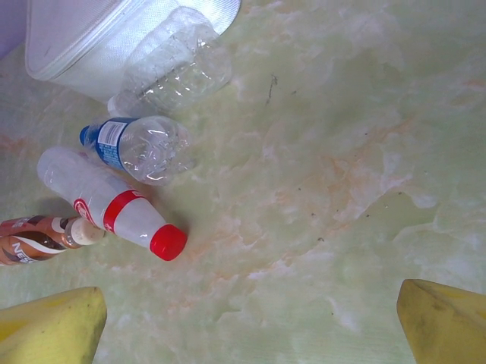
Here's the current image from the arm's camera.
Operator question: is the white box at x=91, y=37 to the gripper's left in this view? Yes.
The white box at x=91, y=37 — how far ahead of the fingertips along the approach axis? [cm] 22.5
